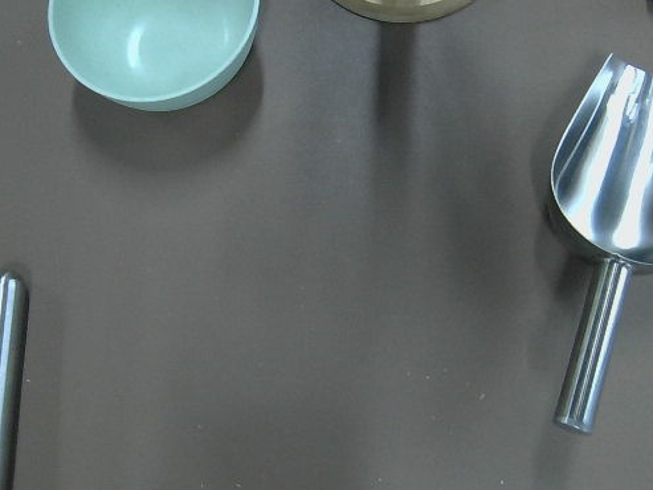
**What's the depth of the spot at (187, 134) in this frame? Give it in cm.**
It's roughly 41.6 cm from the lens.

**nearer the camera? the spot at (290, 15) or the spot at (424, 450)**
The spot at (424, 450), I think.

**How far away does the spot at (477, 49) sit from the point where this was shot? Give it in cm.**
I'd say 41.7 cm.

